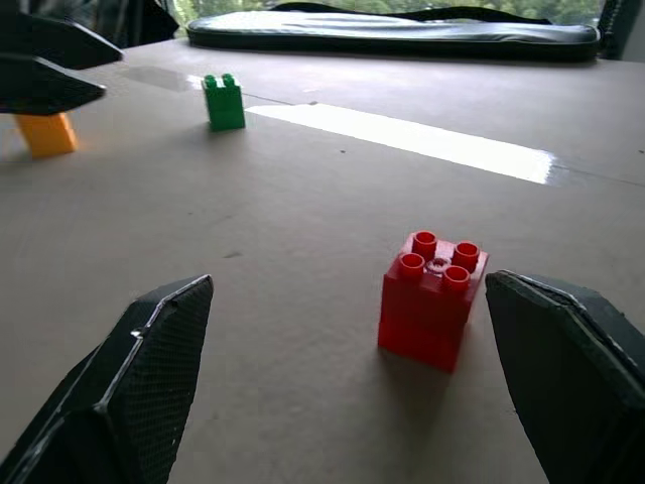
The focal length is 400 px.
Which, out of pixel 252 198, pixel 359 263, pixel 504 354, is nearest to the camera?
pixel 504 354

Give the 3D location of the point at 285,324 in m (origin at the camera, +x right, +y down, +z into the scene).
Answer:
(-0.013, 0.036, 0.171)

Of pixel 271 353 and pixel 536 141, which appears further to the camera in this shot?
pixel 536 141

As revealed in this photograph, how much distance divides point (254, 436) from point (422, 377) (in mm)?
63

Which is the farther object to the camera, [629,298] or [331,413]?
[629,298]

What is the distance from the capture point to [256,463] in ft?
0.41

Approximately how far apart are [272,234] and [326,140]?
13.5 cm

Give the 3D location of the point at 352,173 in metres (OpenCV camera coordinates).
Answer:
(0.026, -0.047, 0.279)

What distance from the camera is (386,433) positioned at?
0.13m

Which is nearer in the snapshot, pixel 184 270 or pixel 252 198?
pixel 184 270

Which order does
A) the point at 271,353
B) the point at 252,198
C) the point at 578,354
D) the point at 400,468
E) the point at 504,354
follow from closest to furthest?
the point at 578,354 → the point at 504,354 → the point at 400,468 → the point at 271,353 → the point at 252,198

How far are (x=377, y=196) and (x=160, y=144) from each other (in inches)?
8.01

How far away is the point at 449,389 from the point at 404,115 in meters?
0.28

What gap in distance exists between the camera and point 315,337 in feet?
0.54

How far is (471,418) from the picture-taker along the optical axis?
0.13 meters

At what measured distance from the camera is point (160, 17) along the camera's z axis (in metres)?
0.91

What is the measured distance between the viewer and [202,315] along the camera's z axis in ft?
0.31

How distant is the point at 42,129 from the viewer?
31.6 centimetres

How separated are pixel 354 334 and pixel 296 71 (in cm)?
44.9

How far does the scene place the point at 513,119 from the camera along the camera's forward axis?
13.45 inches

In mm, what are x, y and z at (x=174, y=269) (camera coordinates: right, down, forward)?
(-72, 15, 204)

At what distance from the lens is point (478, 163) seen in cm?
27.9

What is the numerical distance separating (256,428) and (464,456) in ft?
0.22
